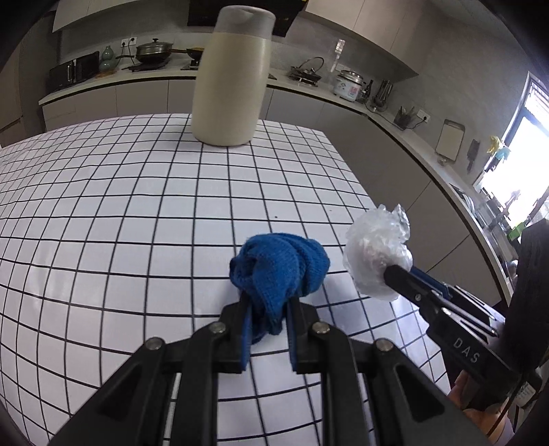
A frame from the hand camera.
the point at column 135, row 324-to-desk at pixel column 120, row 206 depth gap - 7cm
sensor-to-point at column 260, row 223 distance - 25cm
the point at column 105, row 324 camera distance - 13cm
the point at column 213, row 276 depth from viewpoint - 20cm
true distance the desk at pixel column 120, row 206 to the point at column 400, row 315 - 38cm
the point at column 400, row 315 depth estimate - 21cm
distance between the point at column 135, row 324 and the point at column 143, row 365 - 13cm
